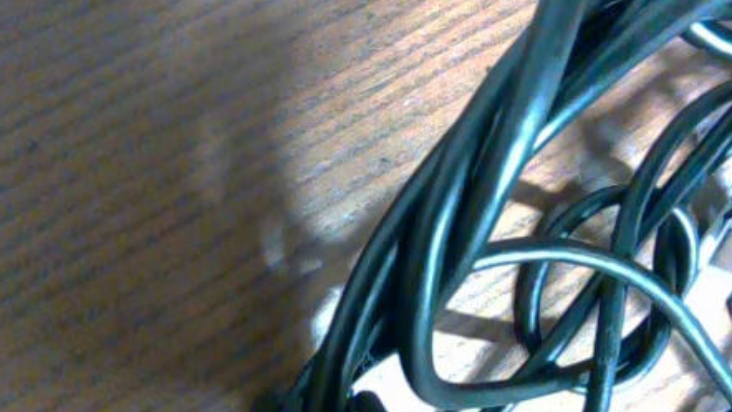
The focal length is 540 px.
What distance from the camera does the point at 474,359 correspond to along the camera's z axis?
11.8cm

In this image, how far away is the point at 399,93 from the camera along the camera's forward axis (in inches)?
4.21

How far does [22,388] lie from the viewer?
0.083 metres

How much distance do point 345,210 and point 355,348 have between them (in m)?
0.031

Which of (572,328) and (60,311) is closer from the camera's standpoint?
(60,311)

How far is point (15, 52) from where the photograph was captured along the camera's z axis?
8.0 centimetres

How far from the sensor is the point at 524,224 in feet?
0.397

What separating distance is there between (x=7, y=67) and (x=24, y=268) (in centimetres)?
3.2

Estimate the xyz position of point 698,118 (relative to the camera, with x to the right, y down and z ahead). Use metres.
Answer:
(0.073, -0.019, 0.125)

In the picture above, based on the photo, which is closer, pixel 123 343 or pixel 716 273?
pixel 123 343

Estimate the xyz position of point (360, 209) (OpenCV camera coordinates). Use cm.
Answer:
(-0.1, 0.1, 10.5)

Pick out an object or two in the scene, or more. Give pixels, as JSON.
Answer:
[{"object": "black cable", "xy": [514, 252]}]

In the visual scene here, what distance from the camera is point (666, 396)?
0.470 feet

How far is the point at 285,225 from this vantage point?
99 millimetres

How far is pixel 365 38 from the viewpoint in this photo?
103mm

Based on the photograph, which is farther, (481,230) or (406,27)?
(406,27)

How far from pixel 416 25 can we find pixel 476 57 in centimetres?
1.5

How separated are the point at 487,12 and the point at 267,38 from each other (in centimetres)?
4.7
